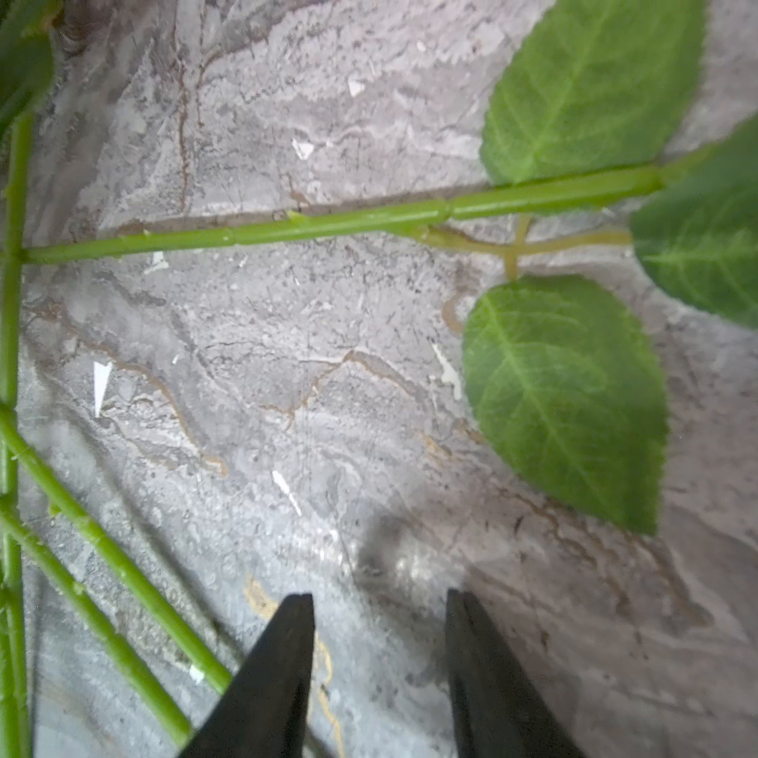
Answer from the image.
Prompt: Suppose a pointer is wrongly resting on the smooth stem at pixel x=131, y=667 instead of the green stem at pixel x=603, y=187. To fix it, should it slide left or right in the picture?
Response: right

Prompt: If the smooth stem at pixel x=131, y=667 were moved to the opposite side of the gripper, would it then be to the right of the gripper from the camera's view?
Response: yes

